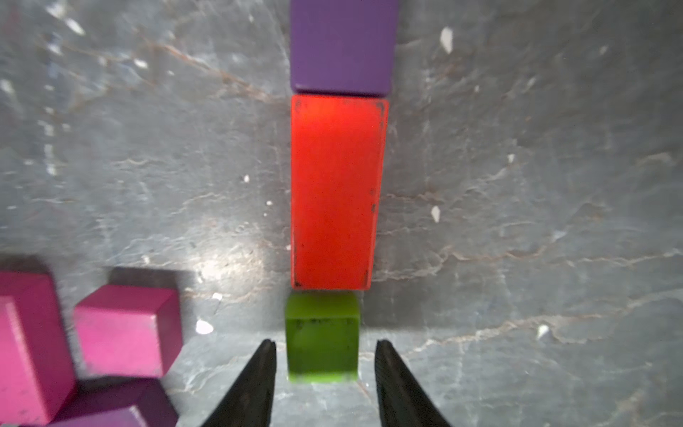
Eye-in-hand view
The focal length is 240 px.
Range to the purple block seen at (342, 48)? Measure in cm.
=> Approximately 6.6 cm
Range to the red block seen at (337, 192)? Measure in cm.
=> Approximately 7.7 cm
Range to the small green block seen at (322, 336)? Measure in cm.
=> Approximately 9.2 cm
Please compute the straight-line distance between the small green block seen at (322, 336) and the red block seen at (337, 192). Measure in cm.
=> Approximately 5.2 cm
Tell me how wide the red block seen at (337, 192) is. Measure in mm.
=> Approximately 28 mm
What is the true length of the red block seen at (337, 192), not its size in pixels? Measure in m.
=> Approximately 0.059 m
